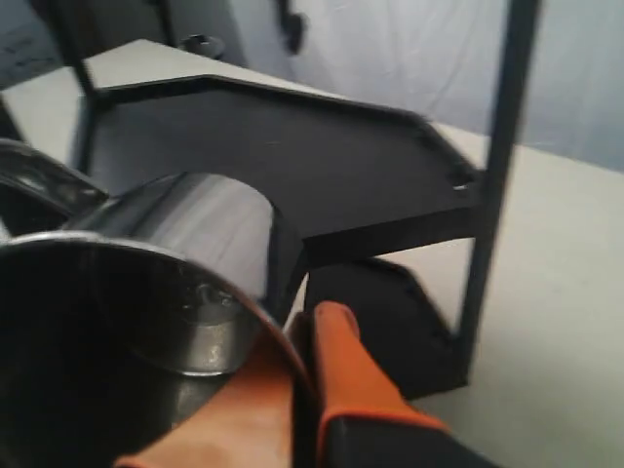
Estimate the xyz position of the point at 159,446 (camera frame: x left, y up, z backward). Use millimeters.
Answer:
(19, -30, -62)

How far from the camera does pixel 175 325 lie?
15.3cm

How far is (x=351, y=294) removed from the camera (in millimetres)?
434

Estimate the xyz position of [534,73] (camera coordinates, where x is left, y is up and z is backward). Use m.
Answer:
(-0.300, 0.187, -0.650)

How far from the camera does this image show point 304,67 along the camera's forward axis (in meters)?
0.916

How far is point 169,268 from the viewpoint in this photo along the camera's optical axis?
14.9 centimetres

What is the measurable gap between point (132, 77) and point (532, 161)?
70.6 centimetres

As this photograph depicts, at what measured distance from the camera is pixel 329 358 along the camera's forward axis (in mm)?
89

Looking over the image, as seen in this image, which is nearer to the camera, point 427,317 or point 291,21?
point 427,317

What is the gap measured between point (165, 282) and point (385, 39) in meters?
0.704

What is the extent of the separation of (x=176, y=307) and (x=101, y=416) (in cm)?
3.6

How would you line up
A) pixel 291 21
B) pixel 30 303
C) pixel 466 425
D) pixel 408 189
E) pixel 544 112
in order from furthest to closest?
pixel 291 21, pixel 544 112, pixel 466 425, pixel 408 189, pixel 30 303

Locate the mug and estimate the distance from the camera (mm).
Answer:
(157, 282), 149 mm

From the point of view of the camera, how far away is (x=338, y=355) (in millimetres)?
90

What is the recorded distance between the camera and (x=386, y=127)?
32.5 centimetres

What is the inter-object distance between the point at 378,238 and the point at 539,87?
524 millimetres

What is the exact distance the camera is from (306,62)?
0.906 m

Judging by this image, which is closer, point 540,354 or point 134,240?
point 134,240
